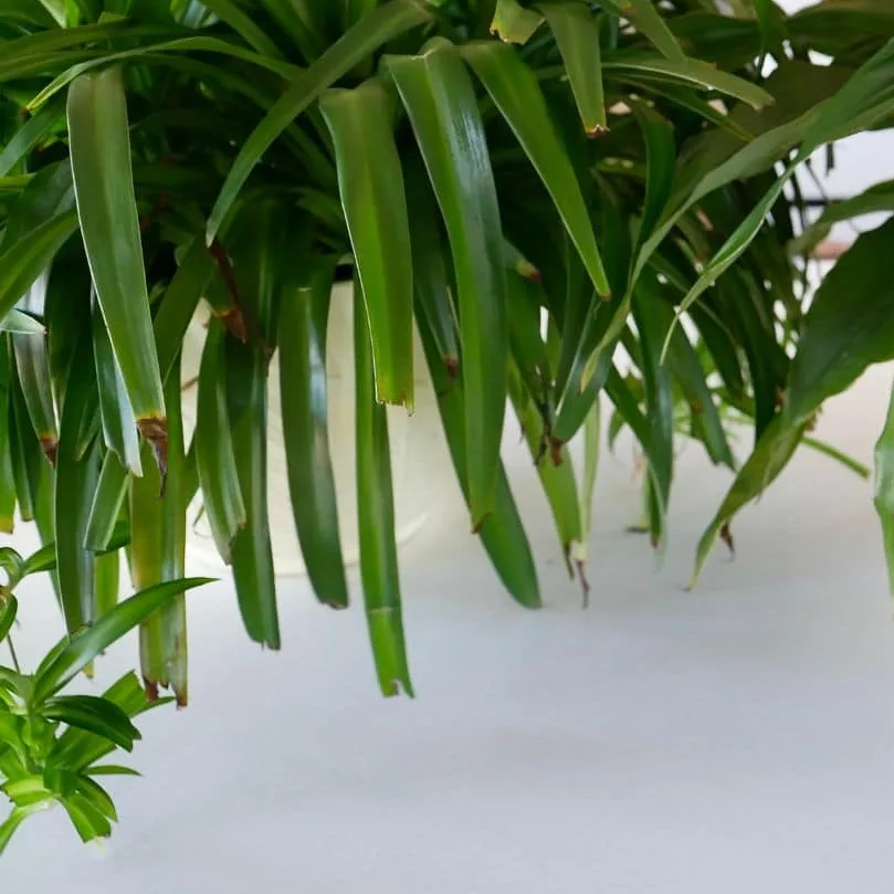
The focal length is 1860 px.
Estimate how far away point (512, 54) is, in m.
1.027
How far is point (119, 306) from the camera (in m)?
0.972
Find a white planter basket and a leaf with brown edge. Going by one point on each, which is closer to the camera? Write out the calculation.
White planter basket: at (407, 450), depth: about 113.3 cm
Leaf with brown edge: at (114, 239), depth: about 97.5 cm
Depths: 97.5 < 113.3
Answer: leaf with brown edge
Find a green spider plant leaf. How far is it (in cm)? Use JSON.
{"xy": [466, 237], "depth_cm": 100.1}
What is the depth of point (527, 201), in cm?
108.3
